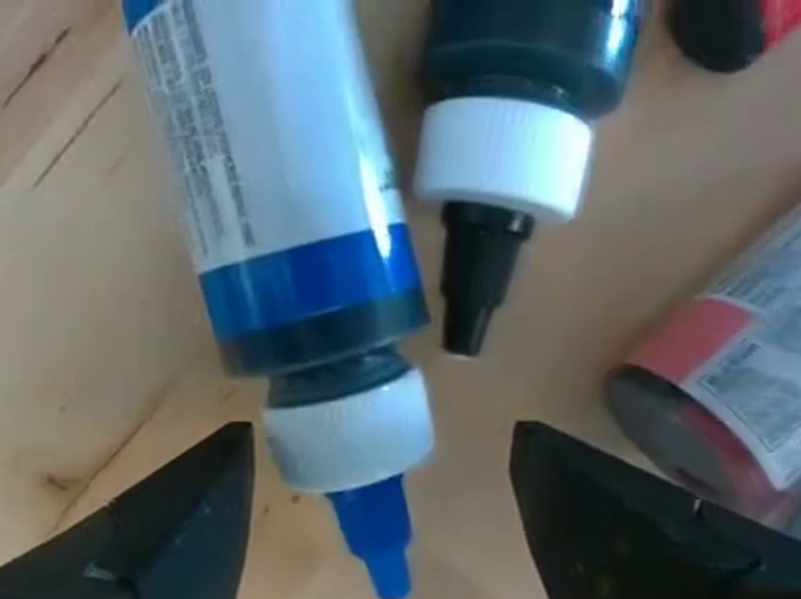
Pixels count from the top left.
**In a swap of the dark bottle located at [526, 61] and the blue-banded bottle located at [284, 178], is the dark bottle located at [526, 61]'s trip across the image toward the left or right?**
left

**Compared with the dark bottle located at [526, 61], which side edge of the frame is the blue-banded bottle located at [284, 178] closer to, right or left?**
left

